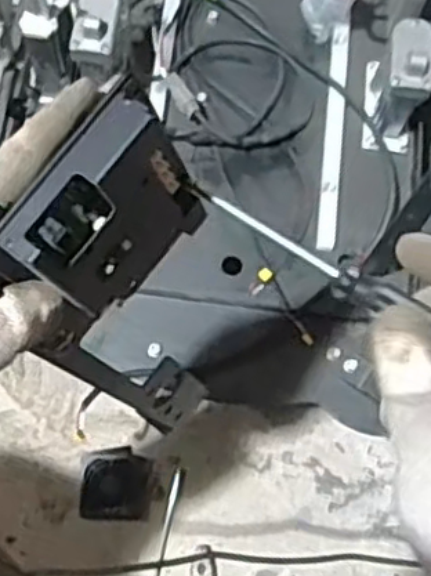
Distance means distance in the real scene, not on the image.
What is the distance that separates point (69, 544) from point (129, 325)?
260 millimetres

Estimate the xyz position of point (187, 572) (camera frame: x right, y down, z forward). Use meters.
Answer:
(-0.030, 0.287, 0.873)

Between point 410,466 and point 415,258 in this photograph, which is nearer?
point 410,466

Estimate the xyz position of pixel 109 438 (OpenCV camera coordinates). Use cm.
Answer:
(-11.5, 16.2, 91.6)

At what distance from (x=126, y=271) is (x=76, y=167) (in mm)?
65

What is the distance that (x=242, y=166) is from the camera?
836 mm

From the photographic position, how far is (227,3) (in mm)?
876

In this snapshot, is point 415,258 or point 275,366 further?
point 275,366

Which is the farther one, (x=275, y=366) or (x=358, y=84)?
(x=358, y=84)

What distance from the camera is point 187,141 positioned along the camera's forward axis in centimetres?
83.2

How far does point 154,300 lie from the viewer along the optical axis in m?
0.79

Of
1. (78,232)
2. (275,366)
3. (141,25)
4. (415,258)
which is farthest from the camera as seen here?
(141,25)

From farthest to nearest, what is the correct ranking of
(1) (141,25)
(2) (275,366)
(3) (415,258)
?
(1) (141,25)
(2) (275,366)
(3) (415,258)

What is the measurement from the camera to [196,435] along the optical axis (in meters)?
0.92

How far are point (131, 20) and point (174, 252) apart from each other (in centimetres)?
25.6

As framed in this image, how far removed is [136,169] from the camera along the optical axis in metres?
0.30

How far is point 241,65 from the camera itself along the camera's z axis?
0.87 m

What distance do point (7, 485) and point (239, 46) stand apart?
523 mm

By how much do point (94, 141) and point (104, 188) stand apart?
0.054 ft

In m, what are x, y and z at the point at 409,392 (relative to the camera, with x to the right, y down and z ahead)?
(0.070, 0.038, 0.315)

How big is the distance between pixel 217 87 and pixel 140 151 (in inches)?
23.15

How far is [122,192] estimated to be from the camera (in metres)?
0.30

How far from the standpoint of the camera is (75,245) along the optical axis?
11.82 inches
